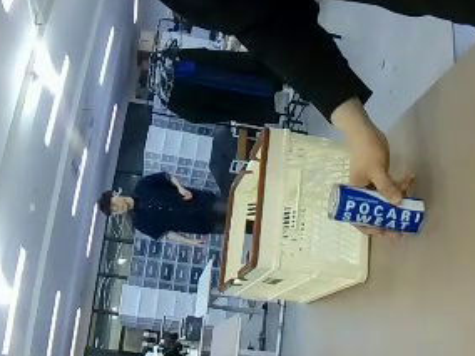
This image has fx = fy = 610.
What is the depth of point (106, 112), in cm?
525.3
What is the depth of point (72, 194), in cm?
516.3
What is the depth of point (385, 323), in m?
0.92
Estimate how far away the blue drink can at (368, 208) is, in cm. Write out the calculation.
Physical size ≈ 14.0 cm
Edge pixels: (330, 201), (424, 218)
Size in pixels = √((424 - 330)² + (218 - 201)²) = 96 px
Depth = focal length · physical size / size in pixels = 610 · 14.0 / 96 = 89.0 cm
